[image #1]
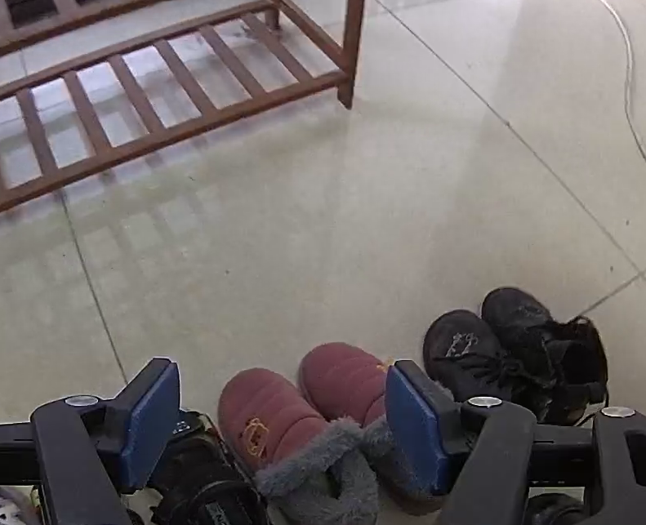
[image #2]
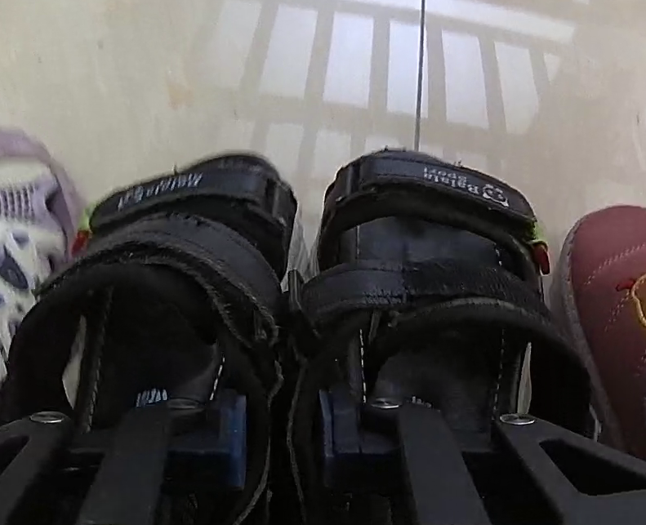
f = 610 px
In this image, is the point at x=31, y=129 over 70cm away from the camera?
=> nope
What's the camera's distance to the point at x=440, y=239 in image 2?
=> Approximately 18.3cm.
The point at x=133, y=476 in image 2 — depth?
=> It's about 7.4cm away.
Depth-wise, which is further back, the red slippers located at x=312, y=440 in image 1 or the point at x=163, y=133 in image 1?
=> Looks like the point at x=163, y=133 in image 1.
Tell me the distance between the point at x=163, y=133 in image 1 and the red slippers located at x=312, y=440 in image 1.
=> Approximately 42.7cm.
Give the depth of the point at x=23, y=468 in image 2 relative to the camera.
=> Estimated at 7.4cm.
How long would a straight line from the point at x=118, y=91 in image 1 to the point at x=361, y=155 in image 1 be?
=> Just about 35.5cm.
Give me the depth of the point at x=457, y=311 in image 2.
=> Its depth is about 13.1cm.
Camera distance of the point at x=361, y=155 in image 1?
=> I'd say 78.7cm.
